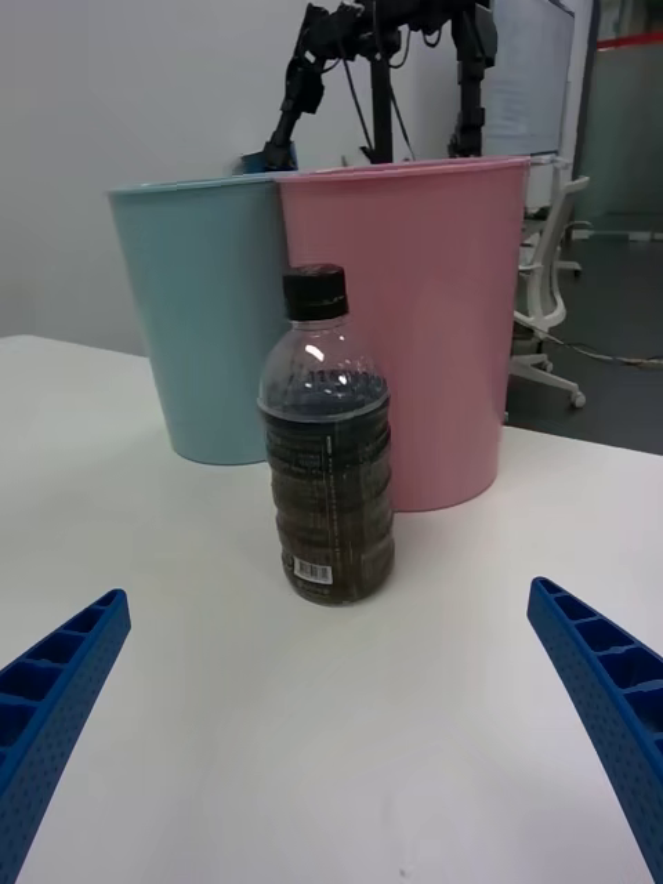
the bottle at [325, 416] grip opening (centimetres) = 6.2
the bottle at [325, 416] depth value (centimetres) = 25.7
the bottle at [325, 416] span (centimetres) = 18.4
